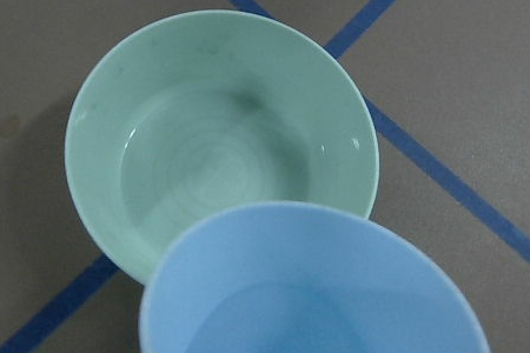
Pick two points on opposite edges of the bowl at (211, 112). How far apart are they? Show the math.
True size ≈ 11.8 cm
Edge pixels: (67, 177), (357, 89)
Apparent size = sqrt((357 - 67)^2 + (177 - 89)^2) = 303 px
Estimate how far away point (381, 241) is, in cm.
14.7
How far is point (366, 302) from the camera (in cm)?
15.0
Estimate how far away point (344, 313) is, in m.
0.153
